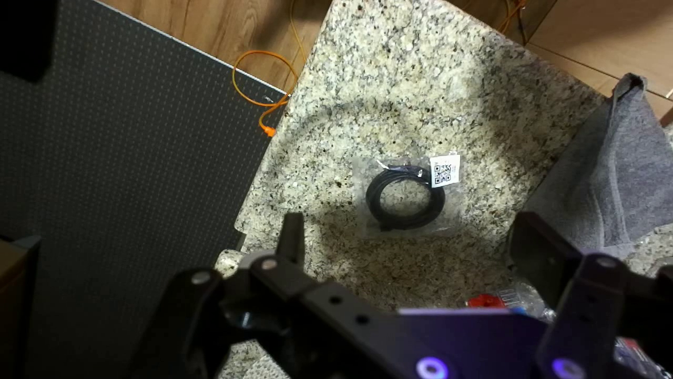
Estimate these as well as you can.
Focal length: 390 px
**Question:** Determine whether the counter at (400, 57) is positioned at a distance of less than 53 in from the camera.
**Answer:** yes

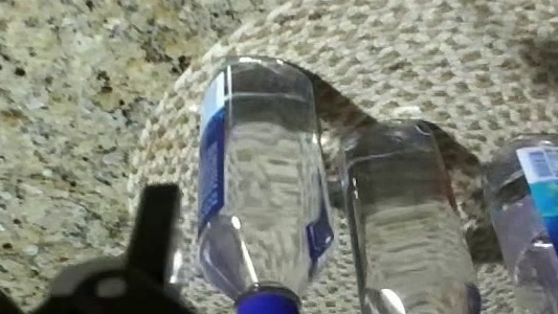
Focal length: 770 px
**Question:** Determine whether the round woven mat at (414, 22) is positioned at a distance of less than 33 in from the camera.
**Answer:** yes

